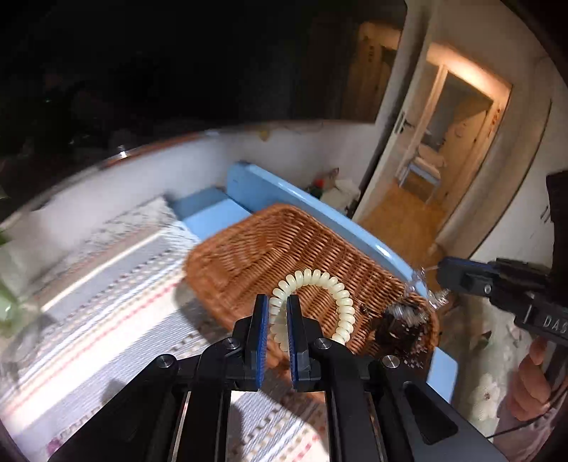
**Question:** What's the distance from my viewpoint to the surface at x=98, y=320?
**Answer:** The depth is 19.1 centimetres.

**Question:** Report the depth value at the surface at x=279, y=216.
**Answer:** I'd estimate 31.4 centimetres.

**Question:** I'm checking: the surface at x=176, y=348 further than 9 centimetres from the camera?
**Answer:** Yes.

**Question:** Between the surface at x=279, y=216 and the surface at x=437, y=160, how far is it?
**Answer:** ~340.7 centimetres

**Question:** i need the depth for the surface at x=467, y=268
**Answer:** It's 10.2 centimetres away.

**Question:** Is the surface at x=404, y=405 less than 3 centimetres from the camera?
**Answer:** No.

